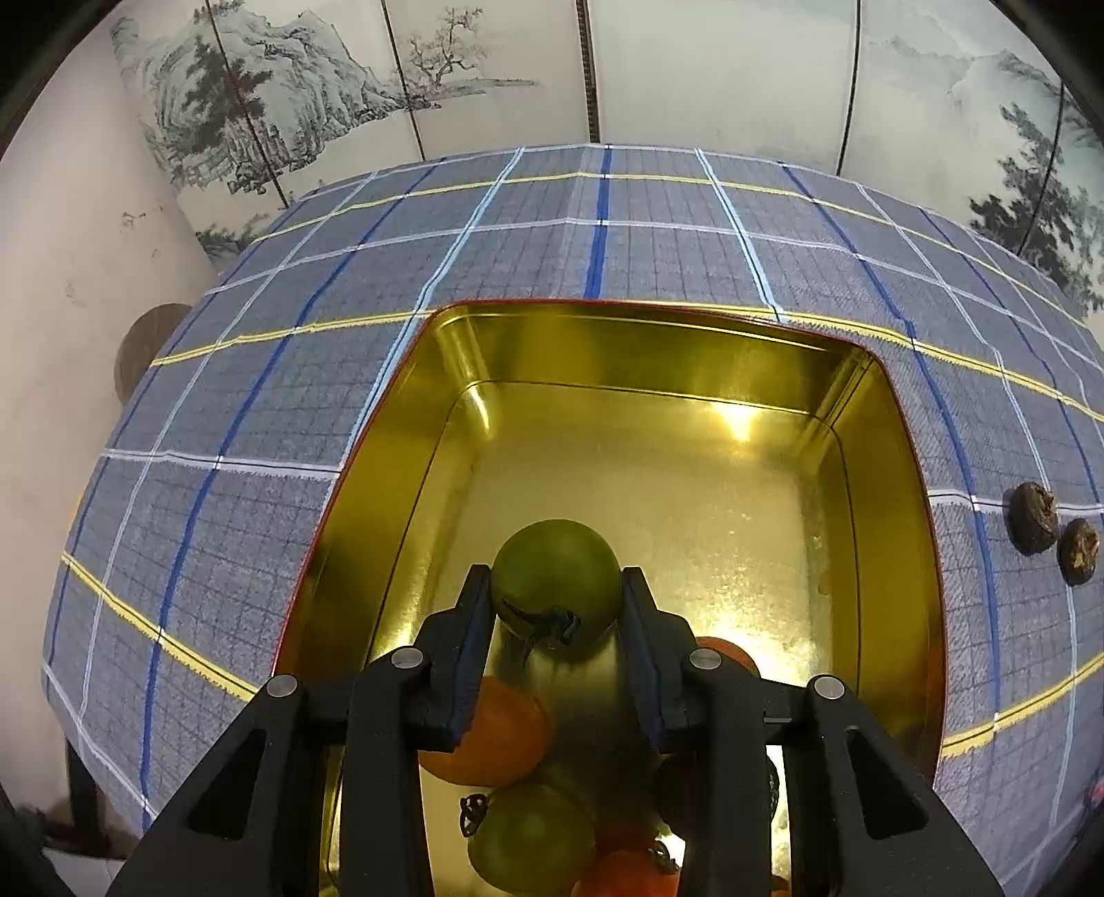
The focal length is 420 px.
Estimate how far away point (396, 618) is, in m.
0.138
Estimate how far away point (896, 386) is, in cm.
17.1
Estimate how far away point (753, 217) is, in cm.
27.1
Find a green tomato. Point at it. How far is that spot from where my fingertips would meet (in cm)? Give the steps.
Where the fingertips would meet: at (552, 577), depth ≈ 13.1 cm
Green tomato: at (553, 574), depth ≈ 10.2 cm
Ahead = object depth - fingertip depth = 10.2 - 13.1 = -2.9 cm
Right of the fingertips ≈ 0.0 cm
Down from the fingertips ≈ -0.8 cm
Total distance = sqrt(ahead^2 + right^2 + down^2) = sqrt((-2.9)^2 + 0.0^2 + (-0.8)^2) = 3.0 cm
